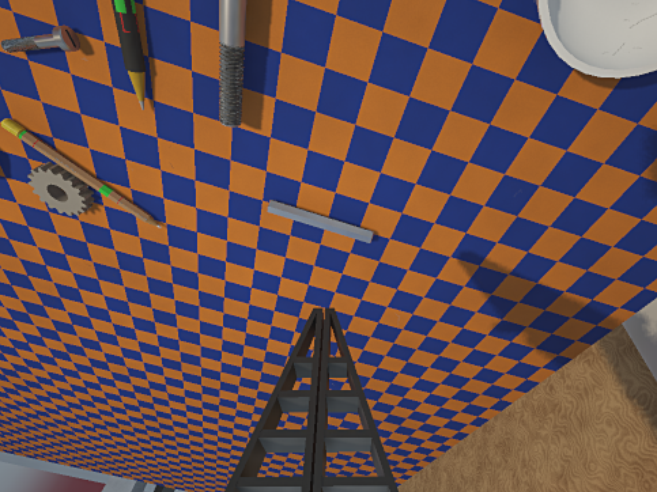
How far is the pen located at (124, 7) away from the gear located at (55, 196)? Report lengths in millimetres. roughly 153 millimetres
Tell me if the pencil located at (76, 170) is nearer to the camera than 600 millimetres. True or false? true
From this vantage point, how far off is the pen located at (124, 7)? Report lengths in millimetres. roughly 173 millimetres
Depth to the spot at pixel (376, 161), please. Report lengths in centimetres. roughly 20.8 centimetres
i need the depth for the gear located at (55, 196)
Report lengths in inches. roughly 10.2 inches
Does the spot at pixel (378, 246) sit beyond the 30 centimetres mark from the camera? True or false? false
